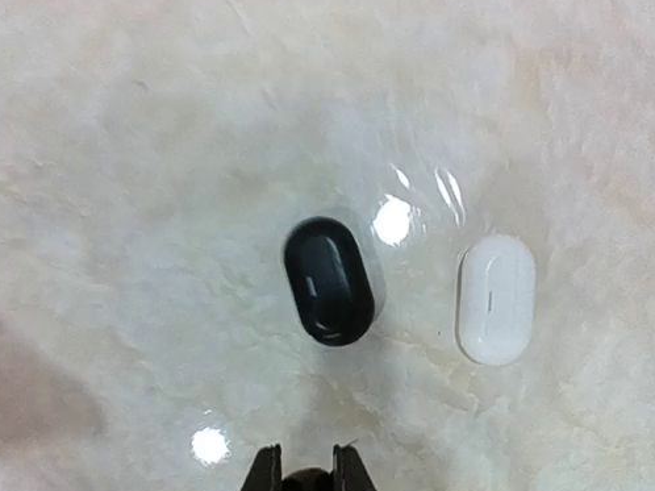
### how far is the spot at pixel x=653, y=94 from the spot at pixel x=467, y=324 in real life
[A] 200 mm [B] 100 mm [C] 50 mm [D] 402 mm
[A]

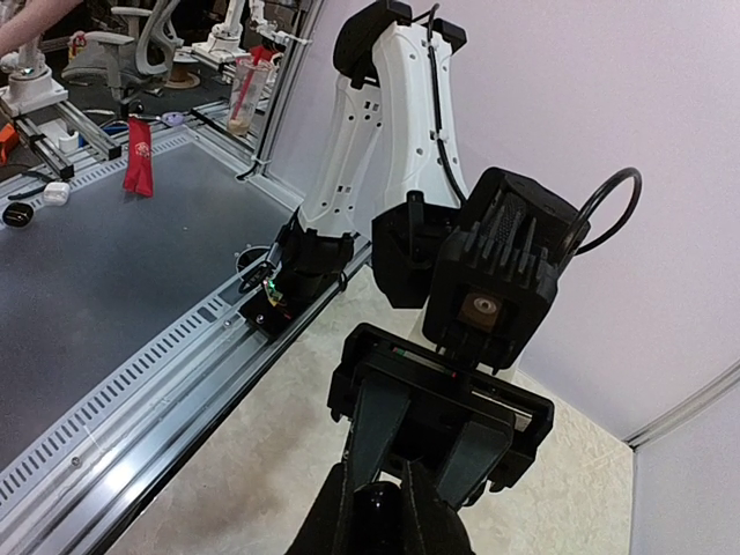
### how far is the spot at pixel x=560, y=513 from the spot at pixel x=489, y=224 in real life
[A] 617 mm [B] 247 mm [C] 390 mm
[A]

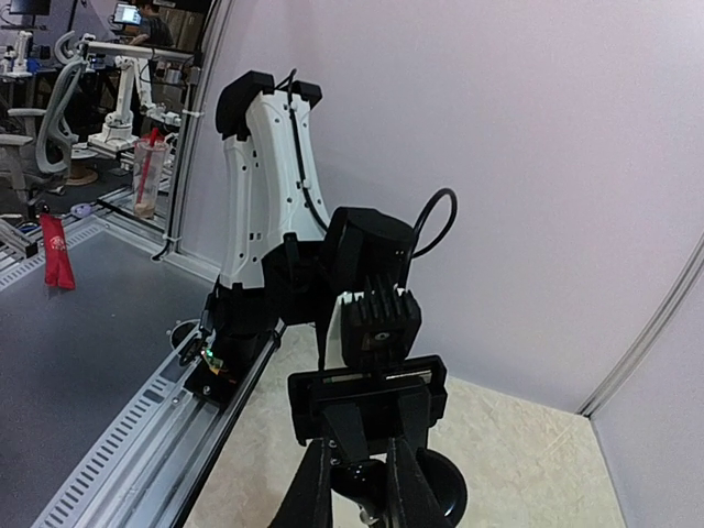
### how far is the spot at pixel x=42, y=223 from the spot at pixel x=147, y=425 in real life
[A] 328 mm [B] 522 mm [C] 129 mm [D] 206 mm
[B]

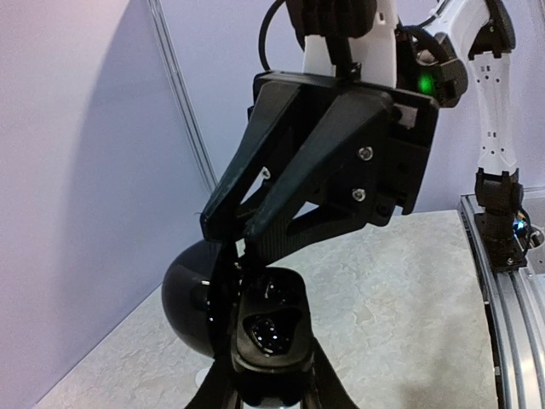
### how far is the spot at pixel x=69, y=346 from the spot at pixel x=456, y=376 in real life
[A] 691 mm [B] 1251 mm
[A]

